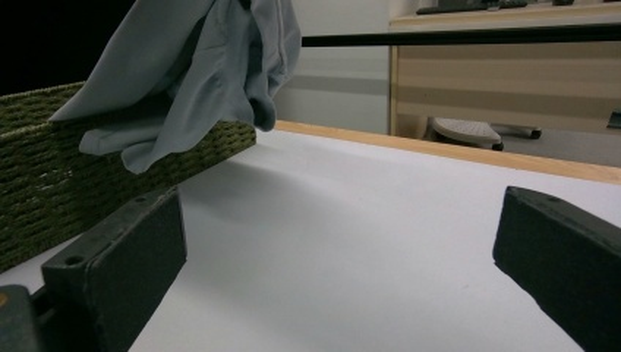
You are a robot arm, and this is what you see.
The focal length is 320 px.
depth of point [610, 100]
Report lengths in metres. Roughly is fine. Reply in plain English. About 1.12 m from the camera.
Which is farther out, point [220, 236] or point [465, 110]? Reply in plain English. Point [465, 110], I'd say.
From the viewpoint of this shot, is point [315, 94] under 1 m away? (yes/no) no
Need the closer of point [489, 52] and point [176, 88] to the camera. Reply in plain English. Point [176, 88] is closer.
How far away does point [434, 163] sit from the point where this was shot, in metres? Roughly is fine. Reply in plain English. Somewhere near 0.42 m.
